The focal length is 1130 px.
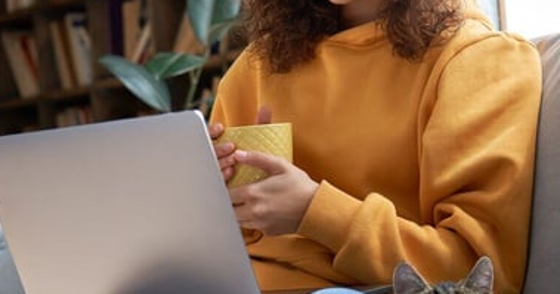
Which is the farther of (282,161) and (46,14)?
(46,14)

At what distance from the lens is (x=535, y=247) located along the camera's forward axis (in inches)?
62.8

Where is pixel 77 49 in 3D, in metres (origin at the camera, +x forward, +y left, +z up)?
(4.86, 0.87, 0.42)

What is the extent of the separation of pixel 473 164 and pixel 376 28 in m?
0.33

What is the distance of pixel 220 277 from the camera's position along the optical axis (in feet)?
4.17

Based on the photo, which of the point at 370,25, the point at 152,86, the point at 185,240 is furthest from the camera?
the point at 152,86

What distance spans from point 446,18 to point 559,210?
37cm

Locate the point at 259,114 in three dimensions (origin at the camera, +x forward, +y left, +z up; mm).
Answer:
(1780, 33, 51)

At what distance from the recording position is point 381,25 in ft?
5.87

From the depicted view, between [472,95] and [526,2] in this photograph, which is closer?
[472,95]

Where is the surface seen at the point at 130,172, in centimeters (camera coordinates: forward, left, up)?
(126, 17, -3)

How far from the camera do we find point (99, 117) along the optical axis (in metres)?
4.66

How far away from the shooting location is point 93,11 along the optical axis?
469cm

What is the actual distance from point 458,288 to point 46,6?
12.5ft

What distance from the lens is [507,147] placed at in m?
1.60

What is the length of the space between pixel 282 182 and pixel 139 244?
0.95 ft

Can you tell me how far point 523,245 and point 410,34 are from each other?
1.21 ft

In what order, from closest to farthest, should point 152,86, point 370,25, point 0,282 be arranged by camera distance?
point 370,25 → point 0,282 → point 152,86

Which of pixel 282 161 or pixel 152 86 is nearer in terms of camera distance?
pixel 282 161

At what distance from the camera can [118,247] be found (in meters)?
1.32

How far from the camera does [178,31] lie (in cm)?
436

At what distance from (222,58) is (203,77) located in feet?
1.06

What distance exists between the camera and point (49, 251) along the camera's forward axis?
1.42 metres
